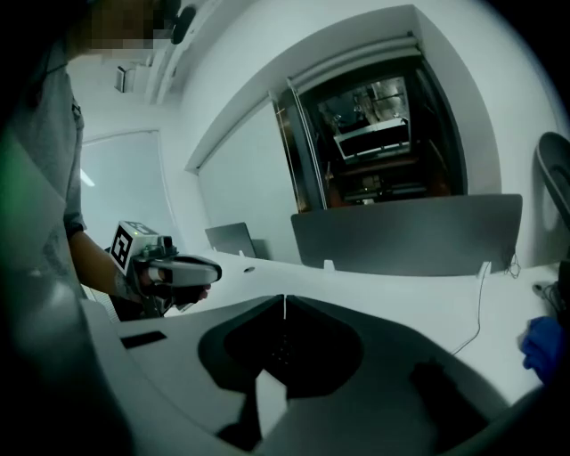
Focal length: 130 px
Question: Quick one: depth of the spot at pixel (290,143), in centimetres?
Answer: 70.8

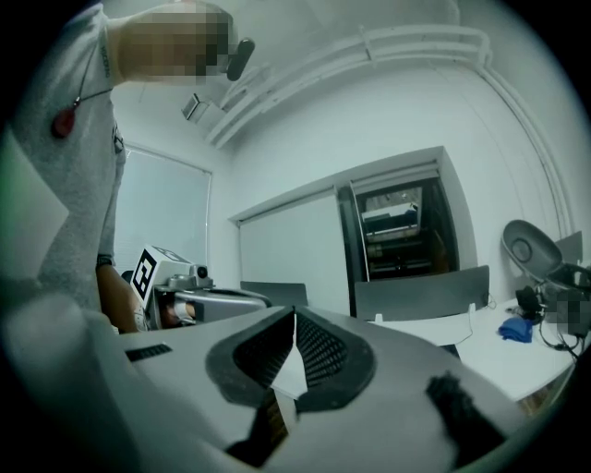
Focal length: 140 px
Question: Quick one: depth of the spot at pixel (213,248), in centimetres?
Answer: 142.1

